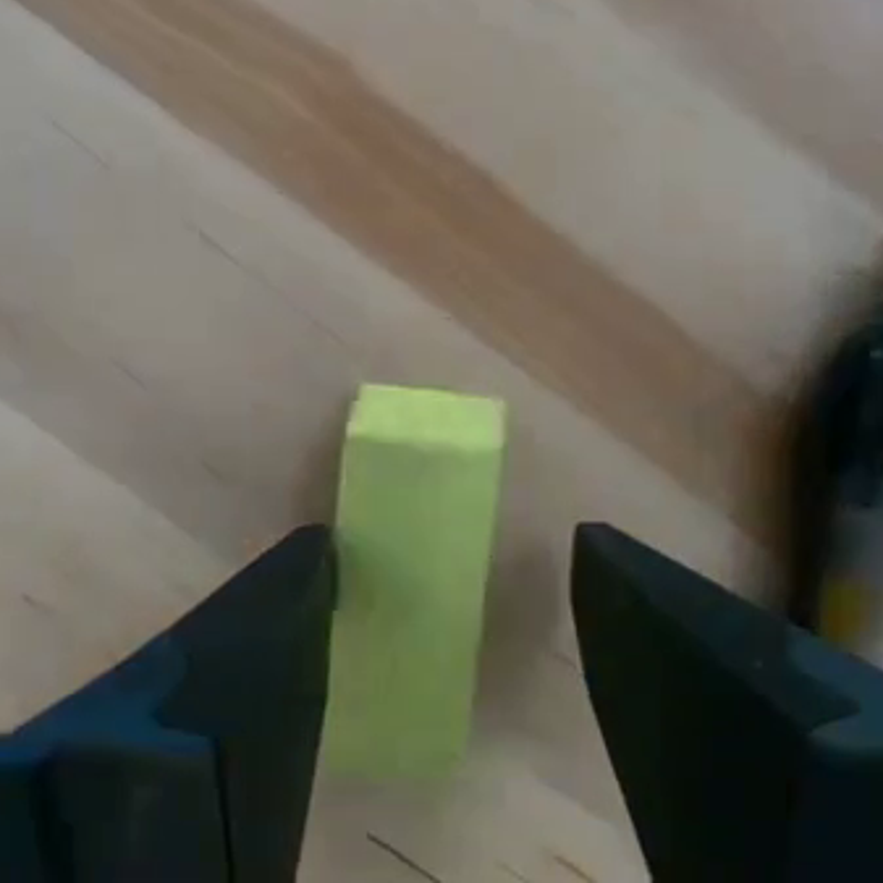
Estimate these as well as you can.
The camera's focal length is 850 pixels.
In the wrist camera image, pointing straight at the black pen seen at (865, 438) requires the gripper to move up.
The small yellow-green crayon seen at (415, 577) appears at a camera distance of 10 cm.
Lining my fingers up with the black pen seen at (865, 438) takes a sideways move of 5 cm to the right.
